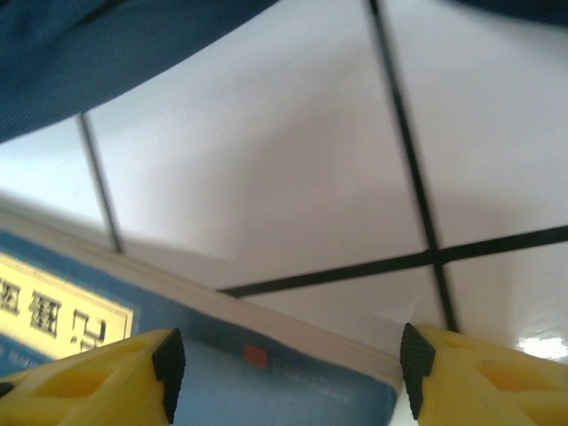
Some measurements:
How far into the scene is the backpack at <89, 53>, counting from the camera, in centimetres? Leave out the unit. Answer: 9.5
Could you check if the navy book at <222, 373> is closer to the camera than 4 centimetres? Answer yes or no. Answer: no
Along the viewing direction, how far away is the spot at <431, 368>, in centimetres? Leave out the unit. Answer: 7.5
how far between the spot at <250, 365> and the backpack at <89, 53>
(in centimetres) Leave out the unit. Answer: 9.8
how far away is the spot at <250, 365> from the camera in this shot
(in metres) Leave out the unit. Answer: 0.101
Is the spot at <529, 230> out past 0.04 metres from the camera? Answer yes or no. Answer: yes
